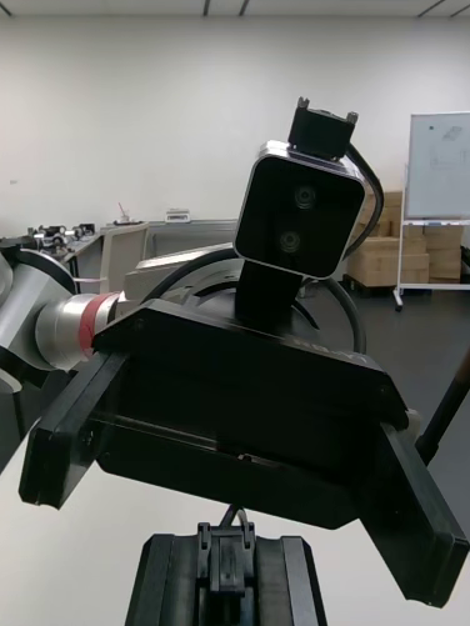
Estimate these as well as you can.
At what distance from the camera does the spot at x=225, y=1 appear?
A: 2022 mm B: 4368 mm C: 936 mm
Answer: B: 4368 mm
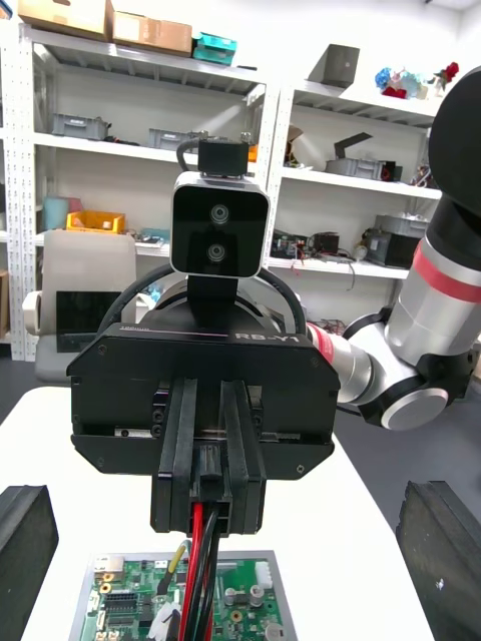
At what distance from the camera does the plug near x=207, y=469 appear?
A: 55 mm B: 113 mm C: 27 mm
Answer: B: 113 mm
